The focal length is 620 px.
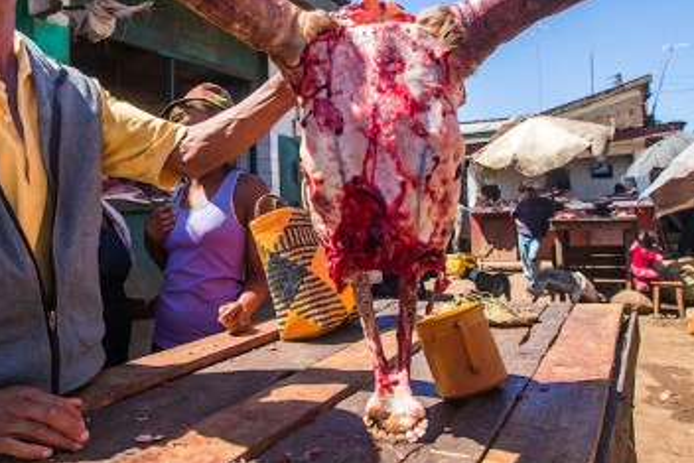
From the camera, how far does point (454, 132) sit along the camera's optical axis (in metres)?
1.61

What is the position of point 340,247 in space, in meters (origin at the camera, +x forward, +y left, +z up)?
(1.64, 0.02, -0.04)

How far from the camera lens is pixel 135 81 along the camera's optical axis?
950 cm

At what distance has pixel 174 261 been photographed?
3167 millimetres

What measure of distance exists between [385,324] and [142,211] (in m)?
4.61

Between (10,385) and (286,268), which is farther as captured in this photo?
(286,268)

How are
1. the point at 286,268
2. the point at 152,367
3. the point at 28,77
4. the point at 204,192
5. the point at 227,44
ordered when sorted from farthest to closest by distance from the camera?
the point at 227,44 → the point at 204,192 → the point at 286,268 → the point at 152,367 → the point at 28,77

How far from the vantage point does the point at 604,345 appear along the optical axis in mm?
2750

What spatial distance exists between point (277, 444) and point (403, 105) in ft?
3.05

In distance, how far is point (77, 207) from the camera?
174 centimetres

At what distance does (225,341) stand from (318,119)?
142 centimetres

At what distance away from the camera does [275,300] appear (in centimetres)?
282

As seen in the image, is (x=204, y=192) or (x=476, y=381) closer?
(x=476, y=381)

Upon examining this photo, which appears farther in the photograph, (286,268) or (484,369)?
(286,268)

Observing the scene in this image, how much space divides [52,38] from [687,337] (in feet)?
27.7

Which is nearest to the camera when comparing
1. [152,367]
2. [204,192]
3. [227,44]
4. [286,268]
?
[152,367]

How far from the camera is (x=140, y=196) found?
689 cm

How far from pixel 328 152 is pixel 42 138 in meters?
0.87

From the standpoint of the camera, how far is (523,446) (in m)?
1.68

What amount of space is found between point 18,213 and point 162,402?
2.43 ft

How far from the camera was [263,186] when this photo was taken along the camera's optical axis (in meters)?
3.37

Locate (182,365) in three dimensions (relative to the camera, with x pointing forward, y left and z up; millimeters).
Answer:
(2306, 614, -489)

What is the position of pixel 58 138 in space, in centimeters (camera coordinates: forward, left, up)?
(175, 86, 27)
